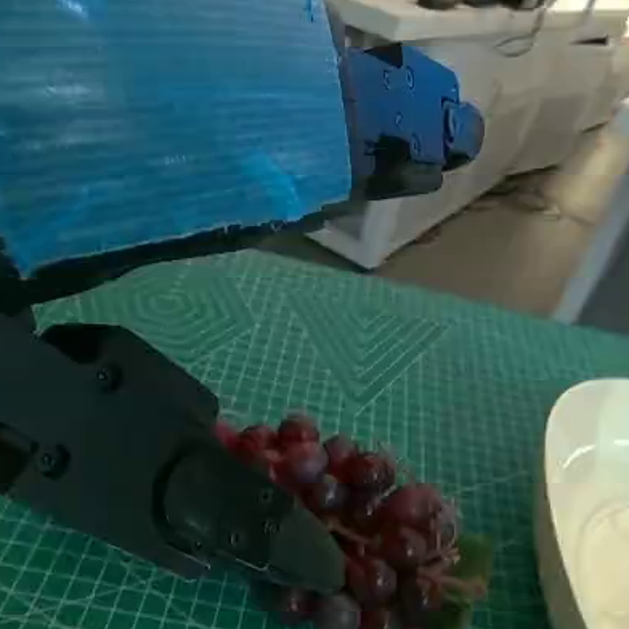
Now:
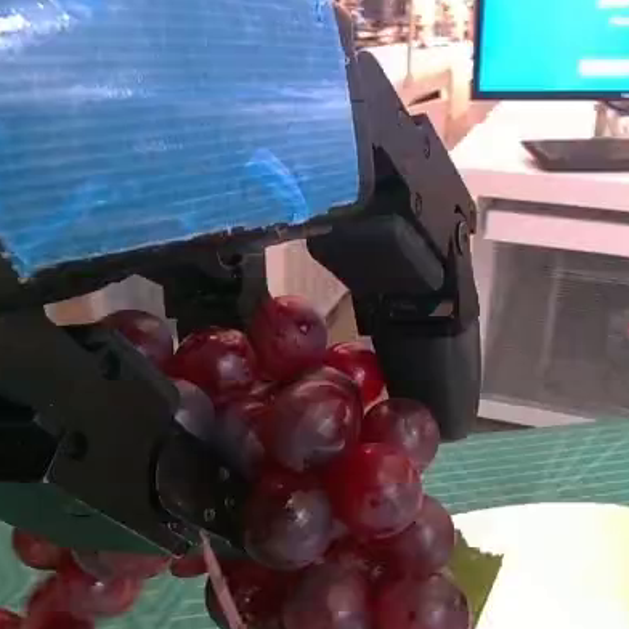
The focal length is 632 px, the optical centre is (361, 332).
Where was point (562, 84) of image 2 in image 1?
out of view
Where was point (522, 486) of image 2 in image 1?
out of view
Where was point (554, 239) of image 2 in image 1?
out of view
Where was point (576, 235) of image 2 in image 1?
out of view
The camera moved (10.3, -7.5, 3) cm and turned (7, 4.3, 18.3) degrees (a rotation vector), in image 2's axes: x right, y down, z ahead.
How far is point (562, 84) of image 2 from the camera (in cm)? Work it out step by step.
Match in image 1: out of view, so can't triangulate
Depth ≈ 118.9 cm
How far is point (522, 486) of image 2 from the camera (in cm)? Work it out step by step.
Match in image 1: out of view, so can't triangulate
Depth ≈ 44.3 cm
